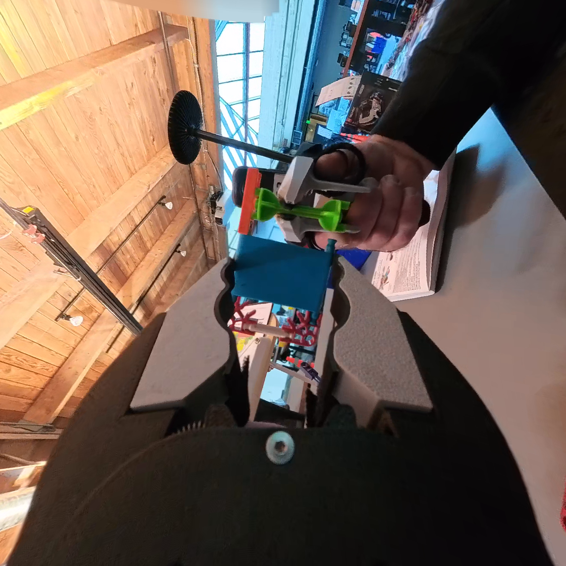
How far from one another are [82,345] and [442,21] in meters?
4.233

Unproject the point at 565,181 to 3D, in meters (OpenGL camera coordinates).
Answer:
(0.164, 0.059, -0.138)

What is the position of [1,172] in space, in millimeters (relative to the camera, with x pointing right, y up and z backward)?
(-2284, 897, -1924)

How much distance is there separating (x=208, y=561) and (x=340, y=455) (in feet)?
0.089

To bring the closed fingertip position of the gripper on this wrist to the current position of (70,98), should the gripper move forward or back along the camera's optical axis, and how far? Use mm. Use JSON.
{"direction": "forward", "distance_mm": 2109}

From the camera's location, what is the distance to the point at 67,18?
6.734ft

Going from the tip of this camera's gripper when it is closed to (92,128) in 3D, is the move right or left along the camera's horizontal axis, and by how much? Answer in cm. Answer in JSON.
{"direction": "left", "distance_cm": 204.4}

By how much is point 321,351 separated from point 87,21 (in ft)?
11.780

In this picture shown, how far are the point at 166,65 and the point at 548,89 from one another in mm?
4632

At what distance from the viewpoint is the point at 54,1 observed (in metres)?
1.933

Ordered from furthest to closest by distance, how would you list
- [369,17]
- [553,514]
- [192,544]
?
[369,17] → [553,514] → [192,544]

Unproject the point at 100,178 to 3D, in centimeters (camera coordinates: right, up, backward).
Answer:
(-217.3, 124.2, -283.0)

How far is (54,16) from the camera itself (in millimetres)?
1964

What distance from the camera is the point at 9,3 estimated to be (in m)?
1.695

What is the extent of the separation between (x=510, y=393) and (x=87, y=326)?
4.242 metres

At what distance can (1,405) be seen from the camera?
7.975 ft

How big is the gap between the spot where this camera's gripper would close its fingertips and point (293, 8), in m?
6.175

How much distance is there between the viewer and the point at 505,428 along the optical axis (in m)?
0.150

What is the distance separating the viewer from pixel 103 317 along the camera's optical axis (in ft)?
11.242

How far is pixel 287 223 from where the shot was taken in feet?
0.480

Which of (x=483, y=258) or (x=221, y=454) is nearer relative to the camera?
(x=221, y=454)

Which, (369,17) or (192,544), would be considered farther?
(369,17)

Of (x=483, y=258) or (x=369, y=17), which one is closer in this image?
(x=483, y=258)

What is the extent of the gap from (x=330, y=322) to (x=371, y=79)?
4.892 feet

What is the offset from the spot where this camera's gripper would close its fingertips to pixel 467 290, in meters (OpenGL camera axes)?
(0.166, -0.022, -0.062)

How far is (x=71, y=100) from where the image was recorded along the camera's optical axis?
2.274 meters

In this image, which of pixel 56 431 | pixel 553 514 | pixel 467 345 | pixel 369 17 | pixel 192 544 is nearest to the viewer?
pixel 192 544
